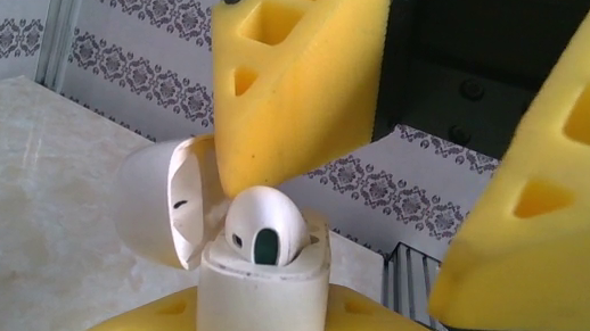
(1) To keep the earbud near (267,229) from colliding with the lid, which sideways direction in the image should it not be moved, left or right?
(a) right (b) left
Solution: b
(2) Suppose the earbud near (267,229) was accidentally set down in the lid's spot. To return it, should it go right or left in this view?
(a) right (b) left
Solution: a
